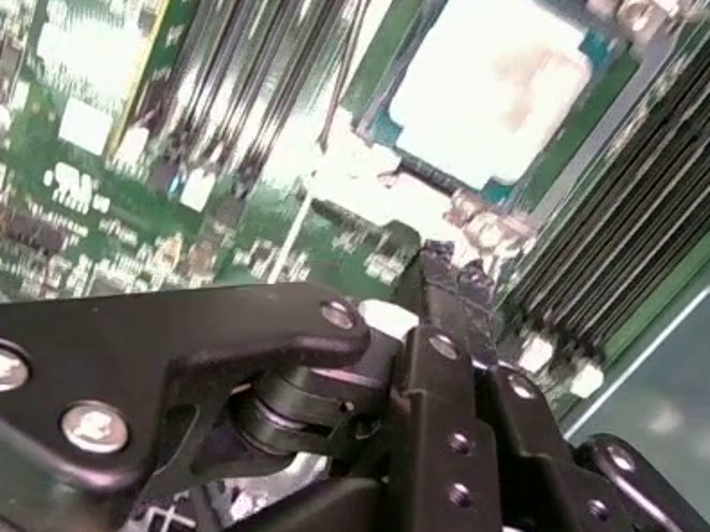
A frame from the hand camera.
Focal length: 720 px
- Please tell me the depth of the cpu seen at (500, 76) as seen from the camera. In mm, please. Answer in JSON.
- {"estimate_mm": 187}
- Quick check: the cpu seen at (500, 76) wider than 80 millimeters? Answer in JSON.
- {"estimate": false}
